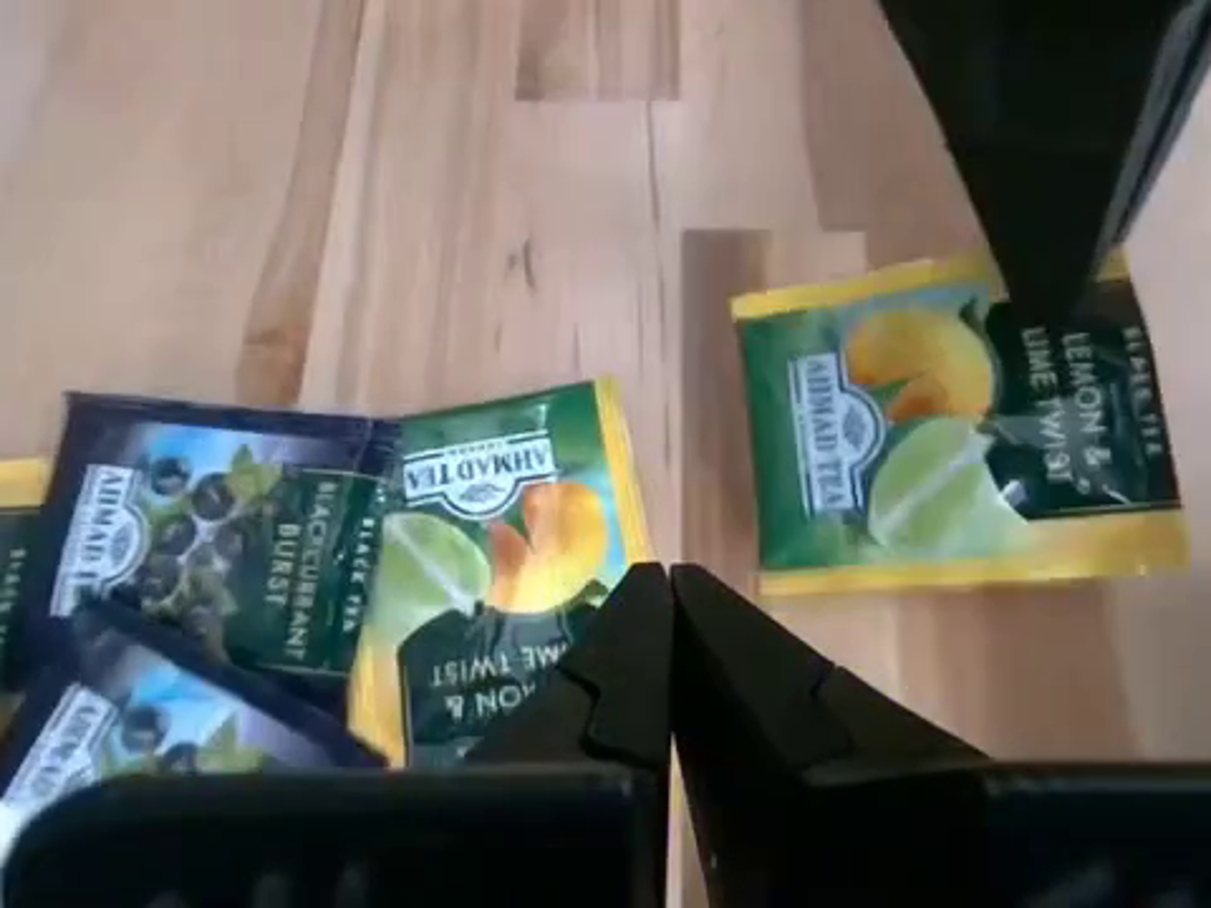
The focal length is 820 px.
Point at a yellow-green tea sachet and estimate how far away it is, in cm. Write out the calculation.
Position in the image: (965, 455)
Edge pixels: (754, 445), (1160, 403)
Apparent size = √((1160 − 754)² + (445 − 403)²) = 408 px
Actual size ≈ 8.5 cm
Depth = focal length × actual size / apparent size = 820 × 8.5 / 408 = 17.1 cm
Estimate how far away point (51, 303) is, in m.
0.20
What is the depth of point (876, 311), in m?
0.19
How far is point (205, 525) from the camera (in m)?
0.17
